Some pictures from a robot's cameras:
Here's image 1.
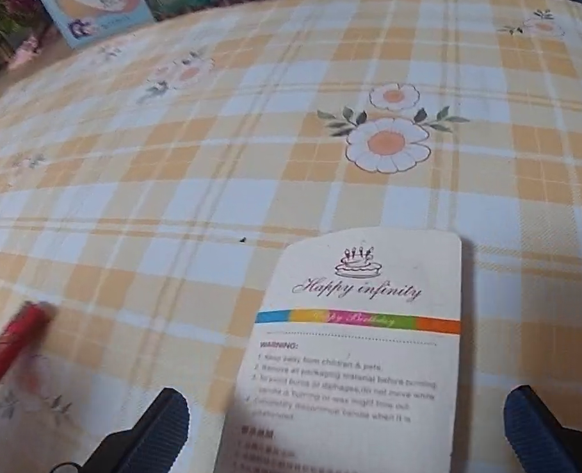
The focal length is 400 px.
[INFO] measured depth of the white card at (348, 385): 10.8cm
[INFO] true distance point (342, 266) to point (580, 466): 9.6cm
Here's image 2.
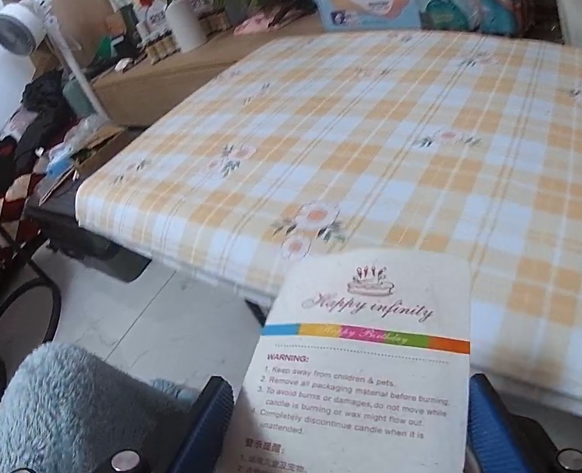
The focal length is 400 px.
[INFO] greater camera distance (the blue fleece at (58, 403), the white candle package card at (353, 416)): the blue fleece
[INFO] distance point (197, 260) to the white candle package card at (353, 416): 31.0cm
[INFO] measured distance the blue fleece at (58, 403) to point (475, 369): 34.4cm
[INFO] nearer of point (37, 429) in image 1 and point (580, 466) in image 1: point (580, 466) in image 1
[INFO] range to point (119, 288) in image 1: 17.3cm
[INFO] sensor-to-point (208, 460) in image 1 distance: 11.8cm
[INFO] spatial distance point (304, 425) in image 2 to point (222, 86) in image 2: 70.2cm
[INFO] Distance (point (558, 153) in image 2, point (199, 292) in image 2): 92.9cm
